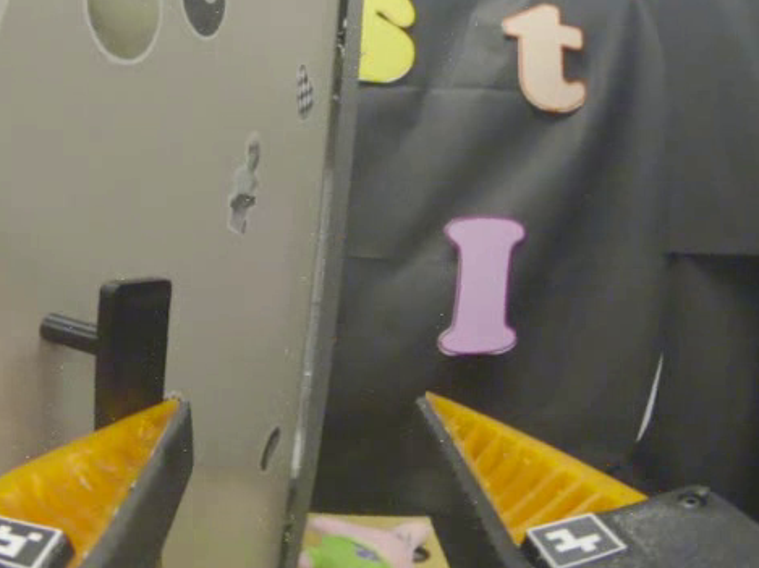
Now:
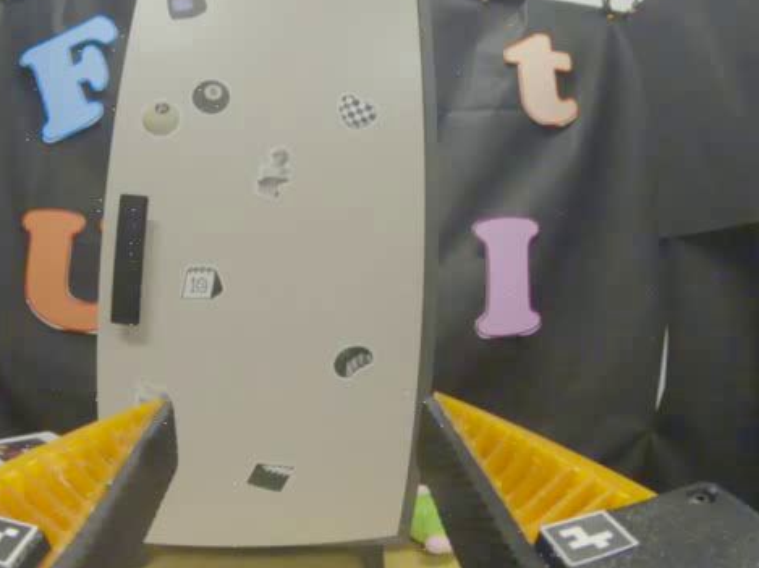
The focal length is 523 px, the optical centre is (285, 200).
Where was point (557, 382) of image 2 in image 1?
[529, 406]
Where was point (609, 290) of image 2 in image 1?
[601, 309]
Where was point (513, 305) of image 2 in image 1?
[486, 319]
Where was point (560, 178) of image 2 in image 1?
[557, 175]
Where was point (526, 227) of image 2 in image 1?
[510, 230]
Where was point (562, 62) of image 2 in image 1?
[571, 39]
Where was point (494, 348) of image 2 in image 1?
[457, 366]
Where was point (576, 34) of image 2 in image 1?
[592, 8]
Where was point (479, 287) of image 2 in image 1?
[447, 296]
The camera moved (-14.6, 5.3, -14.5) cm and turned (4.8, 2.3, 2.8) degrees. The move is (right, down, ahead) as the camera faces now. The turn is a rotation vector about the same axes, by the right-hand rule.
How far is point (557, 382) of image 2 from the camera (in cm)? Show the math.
Match in image 1: (529, 406)
Lens distortion: too large to triangulate
Depth by eye ≈ 103.3 cm
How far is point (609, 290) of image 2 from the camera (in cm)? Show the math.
Match in image 1: (601, 309)
Lens distortion: too large to triangulate
Depth by eye ≈ 104.8 cm
